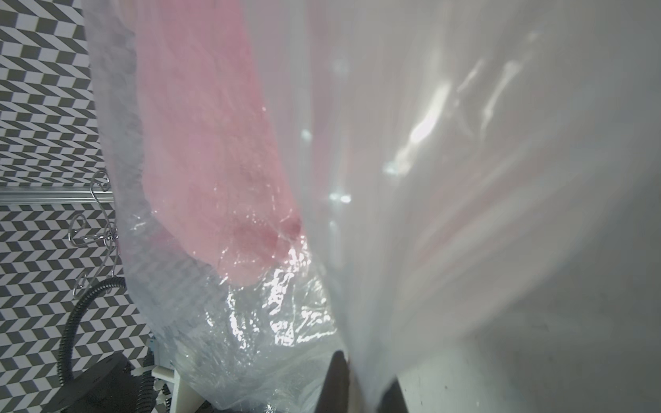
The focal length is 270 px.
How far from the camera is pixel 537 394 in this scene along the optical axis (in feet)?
0.241

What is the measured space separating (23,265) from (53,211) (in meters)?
0.136

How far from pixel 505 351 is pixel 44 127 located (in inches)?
30.48

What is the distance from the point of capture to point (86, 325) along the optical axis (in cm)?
68.5

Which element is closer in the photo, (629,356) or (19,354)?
(629,356)

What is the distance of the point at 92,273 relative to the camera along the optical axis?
2.393ft

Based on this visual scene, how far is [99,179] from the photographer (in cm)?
72.5

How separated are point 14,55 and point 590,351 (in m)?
0.665

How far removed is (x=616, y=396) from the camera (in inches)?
2.29

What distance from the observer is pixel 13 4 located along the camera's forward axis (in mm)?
338

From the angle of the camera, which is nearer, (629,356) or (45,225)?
(629,356)

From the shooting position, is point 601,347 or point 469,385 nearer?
point 601,347

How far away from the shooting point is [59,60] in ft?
1.351

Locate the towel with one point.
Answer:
(202, 122)

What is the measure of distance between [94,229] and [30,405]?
383 millimetres

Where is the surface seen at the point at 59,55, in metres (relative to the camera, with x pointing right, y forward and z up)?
(-0.420, 0.406, 0.218)

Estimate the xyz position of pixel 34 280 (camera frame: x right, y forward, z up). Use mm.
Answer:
(-742, 673, -172)

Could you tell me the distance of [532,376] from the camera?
0.074 meters
